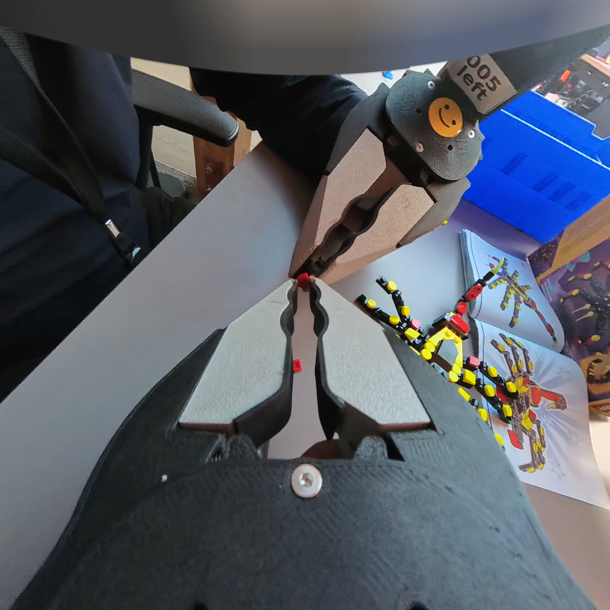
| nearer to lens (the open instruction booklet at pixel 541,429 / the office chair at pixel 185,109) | open instruction booklet |
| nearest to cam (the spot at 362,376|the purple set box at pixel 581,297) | spot at 362,376 |
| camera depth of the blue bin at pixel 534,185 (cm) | 33 |
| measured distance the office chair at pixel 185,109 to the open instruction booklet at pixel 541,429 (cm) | 57 |
